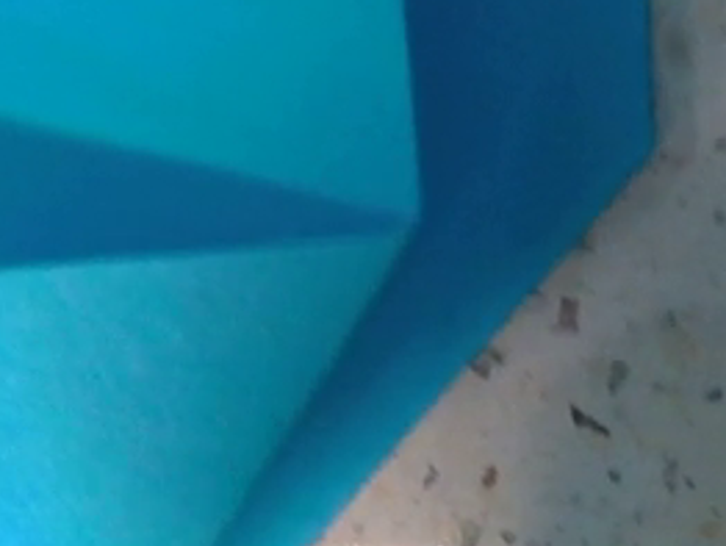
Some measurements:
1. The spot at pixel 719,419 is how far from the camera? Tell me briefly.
I'd estimate 3.7 inches.
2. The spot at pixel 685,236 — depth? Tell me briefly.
Estimated at 3.7 inches.
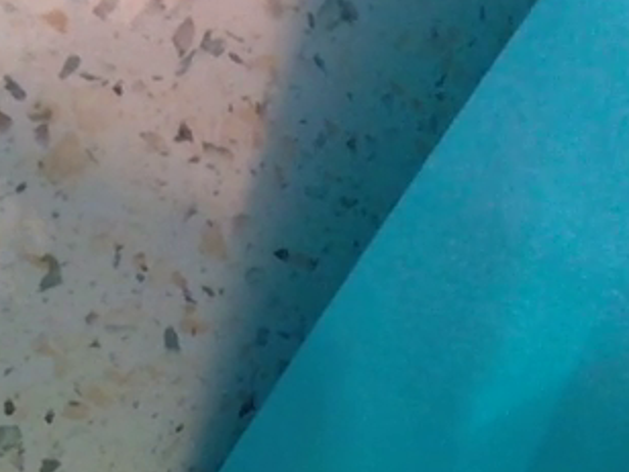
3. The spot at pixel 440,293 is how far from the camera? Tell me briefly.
I'd estimate 3.3 inches.
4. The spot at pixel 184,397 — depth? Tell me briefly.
Estimated at 3.6 inches.
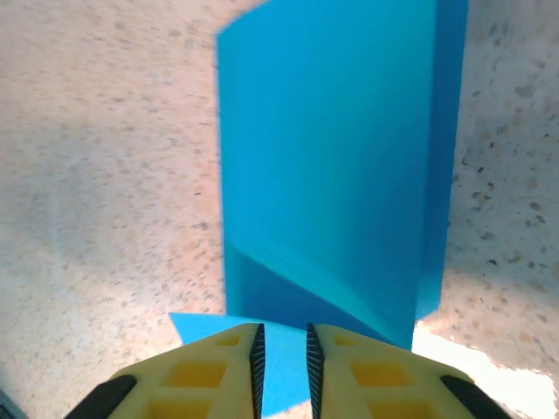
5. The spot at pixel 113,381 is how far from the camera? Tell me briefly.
I'd estimate 2.4 inches.
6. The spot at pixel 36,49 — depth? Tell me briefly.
Estimated at 9.2 inches.
